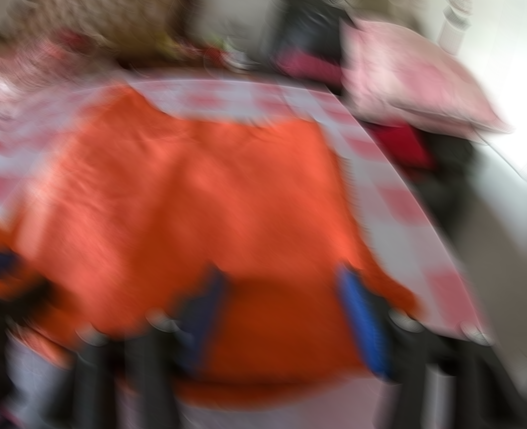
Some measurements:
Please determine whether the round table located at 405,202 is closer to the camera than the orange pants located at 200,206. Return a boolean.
false

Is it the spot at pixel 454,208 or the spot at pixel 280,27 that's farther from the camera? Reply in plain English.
Seen from the camera, of the spot at pixel 454,208 and the spot at pixel 280,27 the further one is the spot at pixel 280,27.

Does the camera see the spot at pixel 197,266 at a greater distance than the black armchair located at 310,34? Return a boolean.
false

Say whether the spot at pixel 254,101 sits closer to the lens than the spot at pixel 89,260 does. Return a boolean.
false

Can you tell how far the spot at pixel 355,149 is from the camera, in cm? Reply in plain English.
The spot at pixel 355,149 lies at roughly 29.5 centimetres from the camera.

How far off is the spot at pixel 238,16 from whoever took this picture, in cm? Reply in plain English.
The picture puts the spot at pixel 238,16 at a depth of 112.8 centimetres.

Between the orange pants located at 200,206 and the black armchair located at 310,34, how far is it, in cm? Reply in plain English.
Between the black armchair located at 310,34 and the orange pants located at 200,206, the distance is 113.1 centimetres.

